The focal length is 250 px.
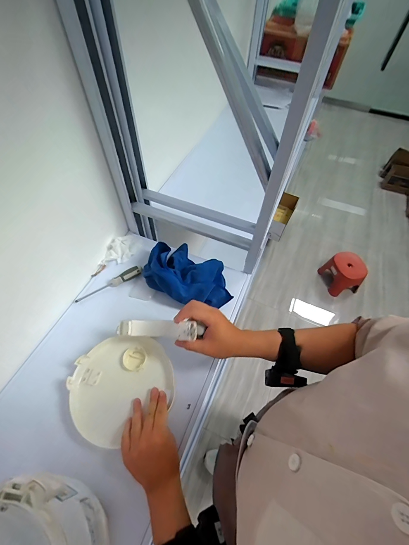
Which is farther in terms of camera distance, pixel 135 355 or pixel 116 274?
pixel 116 274

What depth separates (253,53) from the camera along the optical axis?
1.481 m

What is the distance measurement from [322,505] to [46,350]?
23.61 inches

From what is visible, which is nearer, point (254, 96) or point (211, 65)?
point (211, 65)

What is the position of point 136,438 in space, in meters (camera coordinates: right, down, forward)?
(-0.116, 0.285, 0.436)

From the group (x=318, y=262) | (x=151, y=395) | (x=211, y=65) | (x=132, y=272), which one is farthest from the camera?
(x=318, y=262)

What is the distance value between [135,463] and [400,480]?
39.5 cm

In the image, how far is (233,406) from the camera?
5.026 feet

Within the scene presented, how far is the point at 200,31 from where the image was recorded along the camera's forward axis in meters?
0.356

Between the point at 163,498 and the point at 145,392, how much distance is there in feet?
0.560

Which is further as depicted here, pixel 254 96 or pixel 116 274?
pixel 116 274

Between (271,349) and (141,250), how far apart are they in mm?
472

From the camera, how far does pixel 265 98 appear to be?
151.8cm

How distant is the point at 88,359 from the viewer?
1.805 ft

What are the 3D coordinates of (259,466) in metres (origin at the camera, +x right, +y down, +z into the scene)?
(0.067, 0.236, 0.310)

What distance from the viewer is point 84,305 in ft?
2.167

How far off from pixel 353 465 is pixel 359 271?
171.0 centimetres

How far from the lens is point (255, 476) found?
0.303m

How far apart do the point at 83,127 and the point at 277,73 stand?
1411 mm

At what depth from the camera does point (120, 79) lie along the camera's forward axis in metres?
0.519

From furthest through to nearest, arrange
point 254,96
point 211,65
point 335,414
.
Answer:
point 254,96 > point 211,65 > point 335,414

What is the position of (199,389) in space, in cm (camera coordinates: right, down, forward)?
(-1.1, 25.8, 56.3)

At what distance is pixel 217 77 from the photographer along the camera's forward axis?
0.391 m
